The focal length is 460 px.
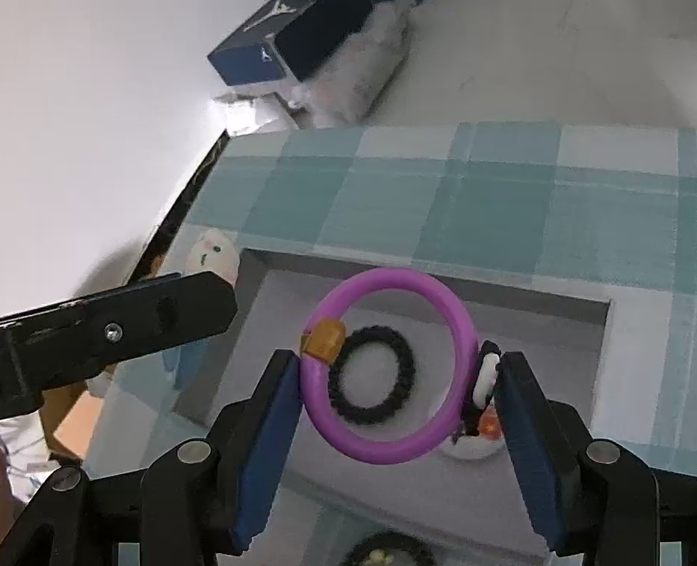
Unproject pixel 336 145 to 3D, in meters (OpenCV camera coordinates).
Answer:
(-0.010, -0.104, 0.338)

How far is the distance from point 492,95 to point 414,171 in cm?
72.4

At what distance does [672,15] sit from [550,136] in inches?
38.56

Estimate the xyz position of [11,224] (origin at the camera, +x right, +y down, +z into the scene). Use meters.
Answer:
(-0.720, -0.102, 0.780)

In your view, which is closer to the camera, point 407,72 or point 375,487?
point 375,487

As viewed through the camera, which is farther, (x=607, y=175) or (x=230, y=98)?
(x=230, y=98)

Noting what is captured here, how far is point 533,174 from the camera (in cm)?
24.9

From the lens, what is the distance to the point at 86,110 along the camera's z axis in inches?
33.23

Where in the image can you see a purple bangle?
(389, 367)

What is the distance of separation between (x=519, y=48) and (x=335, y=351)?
105.2 cm

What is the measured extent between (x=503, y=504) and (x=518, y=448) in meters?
0.114

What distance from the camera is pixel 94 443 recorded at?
32.1 centimetres

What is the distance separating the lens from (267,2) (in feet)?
3.582

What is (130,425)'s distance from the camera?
31.1cm

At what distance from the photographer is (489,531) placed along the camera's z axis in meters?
0.179

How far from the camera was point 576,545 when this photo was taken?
0.062 m

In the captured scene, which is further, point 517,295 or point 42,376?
point 517,295

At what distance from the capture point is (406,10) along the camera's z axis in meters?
1.127
